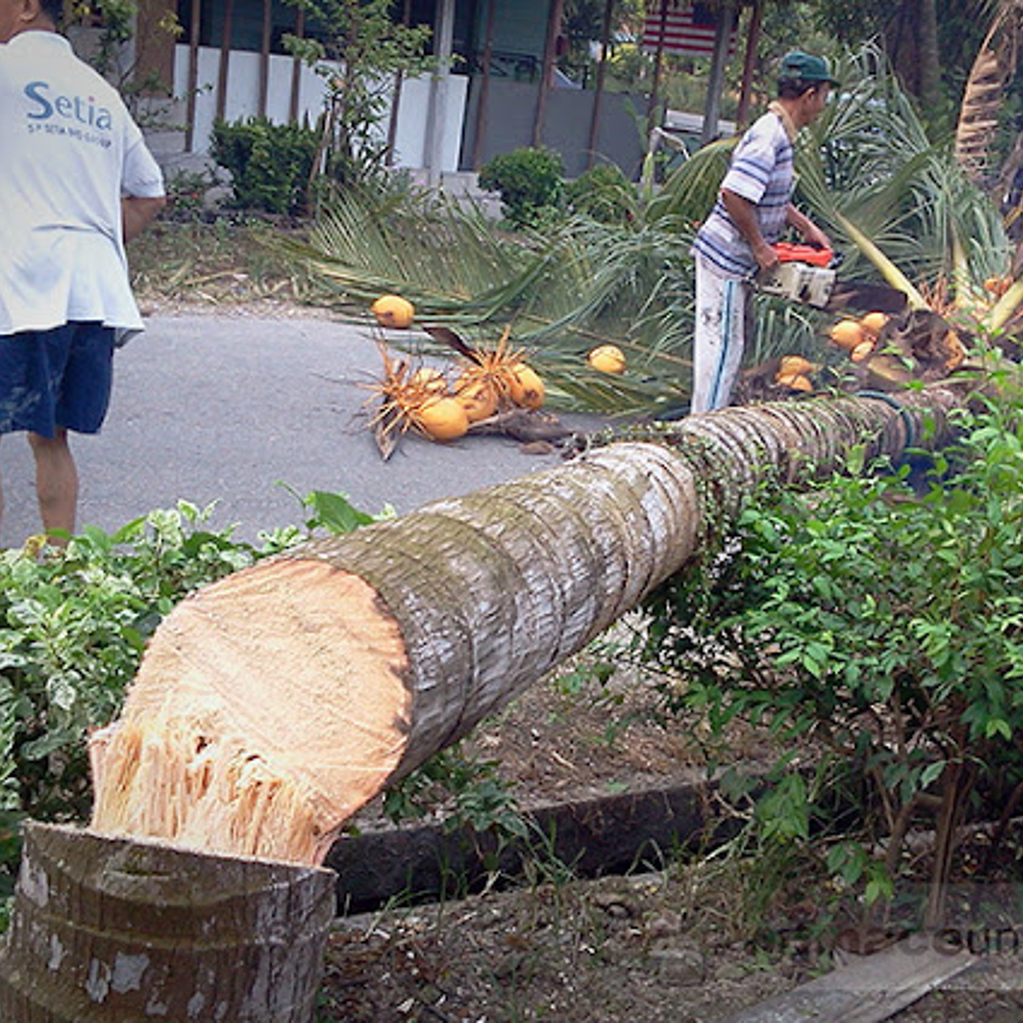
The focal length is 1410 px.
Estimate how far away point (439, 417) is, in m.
6.559
